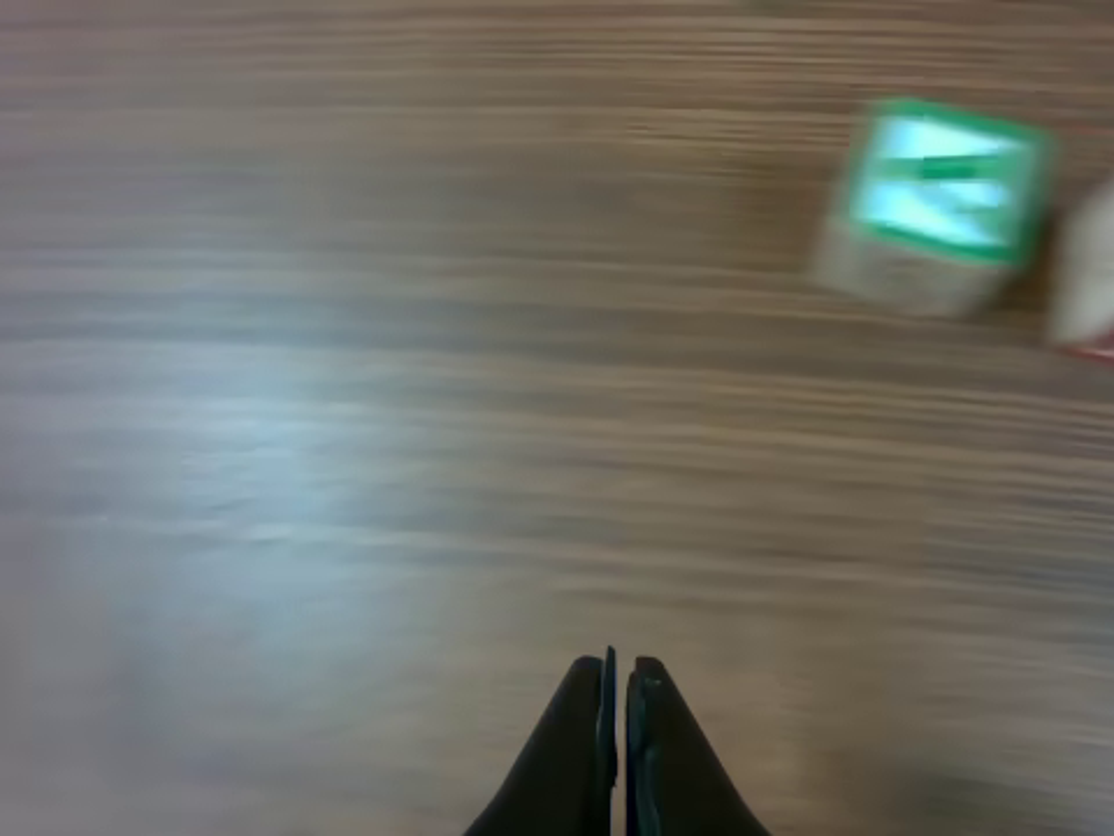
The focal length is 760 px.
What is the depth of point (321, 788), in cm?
16.4
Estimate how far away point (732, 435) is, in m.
0.170
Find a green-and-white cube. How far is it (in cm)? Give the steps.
Location: (929, 235)
Edges: (907, 309), (966, 111)
Span in pixels = √((966 − 907)² + (309 − 111)²) = 207 px
Actual span ≈ 4.1 cm
Distance = focal length × actual span / span in pixels = 760 × 4.1 / 207 = 15.1 cm
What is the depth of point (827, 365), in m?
0.171
